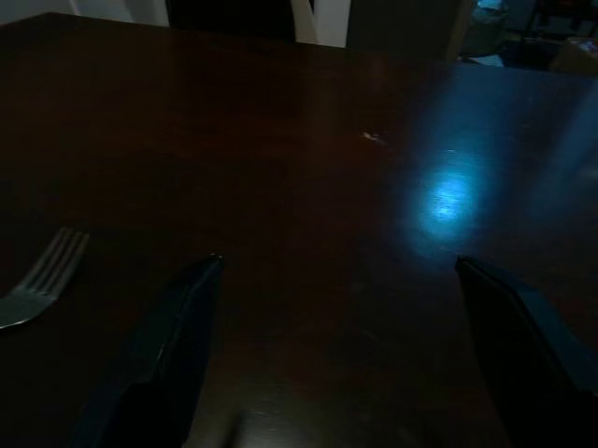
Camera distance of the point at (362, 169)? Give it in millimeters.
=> 295 millimetres
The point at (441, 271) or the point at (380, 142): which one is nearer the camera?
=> the point at (441, 271)
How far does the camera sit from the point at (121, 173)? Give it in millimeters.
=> 275 millimetres
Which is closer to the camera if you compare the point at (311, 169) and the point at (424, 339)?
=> the point at (424, 339)
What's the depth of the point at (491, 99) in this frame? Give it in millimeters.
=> 414 millimetres
